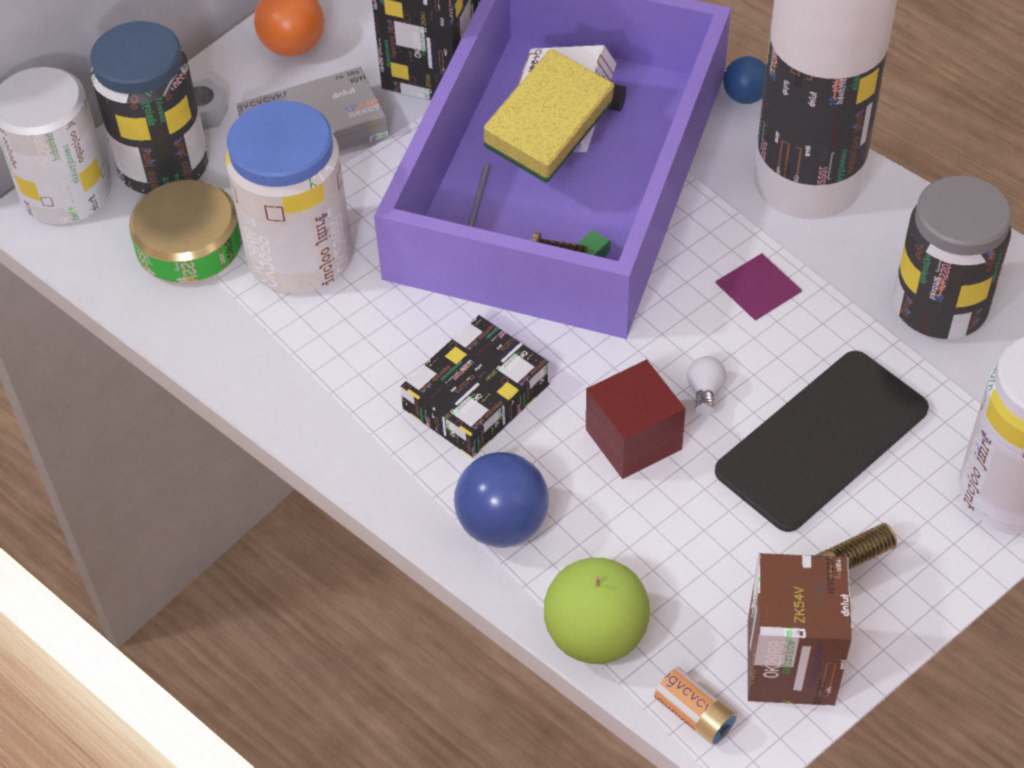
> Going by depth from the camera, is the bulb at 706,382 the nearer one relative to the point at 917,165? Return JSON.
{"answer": true}
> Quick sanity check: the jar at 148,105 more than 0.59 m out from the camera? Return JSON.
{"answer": true}
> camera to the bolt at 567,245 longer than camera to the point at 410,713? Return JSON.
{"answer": false}
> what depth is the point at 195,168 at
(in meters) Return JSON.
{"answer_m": 1.51}
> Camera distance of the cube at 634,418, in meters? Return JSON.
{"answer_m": 1.31}
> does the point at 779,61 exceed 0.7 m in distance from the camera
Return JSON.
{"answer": true}
